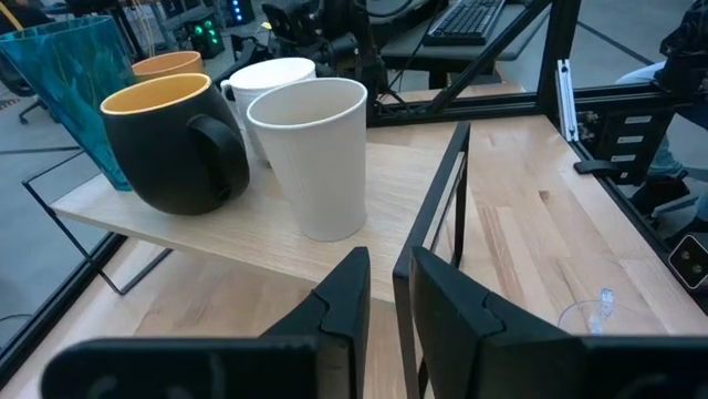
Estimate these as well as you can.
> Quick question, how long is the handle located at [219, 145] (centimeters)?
About 6.5 centimeters.
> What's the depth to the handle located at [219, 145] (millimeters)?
Close to 264 millimeters.
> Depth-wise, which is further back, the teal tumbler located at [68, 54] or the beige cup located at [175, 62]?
The beige cup is the farther one.
